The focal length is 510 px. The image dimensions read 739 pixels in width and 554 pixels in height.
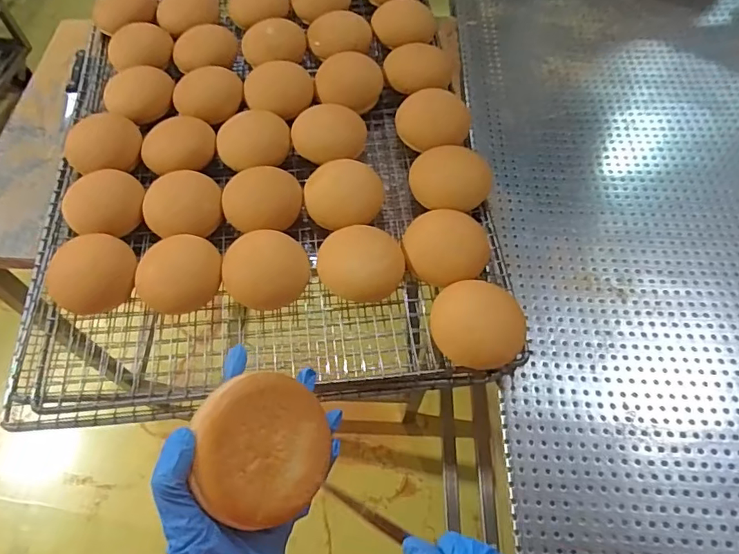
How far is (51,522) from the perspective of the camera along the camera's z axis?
1.220 m

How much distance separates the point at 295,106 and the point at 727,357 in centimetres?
62.3

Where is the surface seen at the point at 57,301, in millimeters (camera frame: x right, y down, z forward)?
(-357, 28, 558)

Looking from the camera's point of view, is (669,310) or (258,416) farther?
(669,310)

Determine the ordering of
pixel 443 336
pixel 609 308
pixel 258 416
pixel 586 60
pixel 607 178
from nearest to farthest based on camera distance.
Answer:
pixel 258 416 → pixel 443 336 → pixel 609 308 → pixel 607 178 → pixel 586 60

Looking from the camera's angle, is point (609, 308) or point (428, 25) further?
point (428, 25)

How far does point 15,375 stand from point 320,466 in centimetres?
41.8

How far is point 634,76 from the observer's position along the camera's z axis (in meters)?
0.834

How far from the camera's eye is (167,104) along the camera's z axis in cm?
71.2

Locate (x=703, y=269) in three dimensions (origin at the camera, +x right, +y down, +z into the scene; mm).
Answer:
(414, -9, 671)

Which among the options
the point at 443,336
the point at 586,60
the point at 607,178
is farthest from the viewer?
the point at 586,60

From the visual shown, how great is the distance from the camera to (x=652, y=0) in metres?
0.922

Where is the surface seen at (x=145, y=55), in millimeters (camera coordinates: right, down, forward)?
(-338, -333, 745)

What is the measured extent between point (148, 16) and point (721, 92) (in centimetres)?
90.5

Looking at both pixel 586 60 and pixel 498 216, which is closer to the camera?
pixel 498 216

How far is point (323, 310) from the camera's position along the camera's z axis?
1.975ft

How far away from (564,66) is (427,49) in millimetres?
247

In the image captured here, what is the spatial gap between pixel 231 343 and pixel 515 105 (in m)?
0.544

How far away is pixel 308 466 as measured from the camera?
34.0cm

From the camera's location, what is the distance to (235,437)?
31.8 centimetres

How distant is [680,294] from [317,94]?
533 mm

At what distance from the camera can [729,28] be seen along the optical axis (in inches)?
35.48

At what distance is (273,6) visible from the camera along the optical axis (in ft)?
2.640
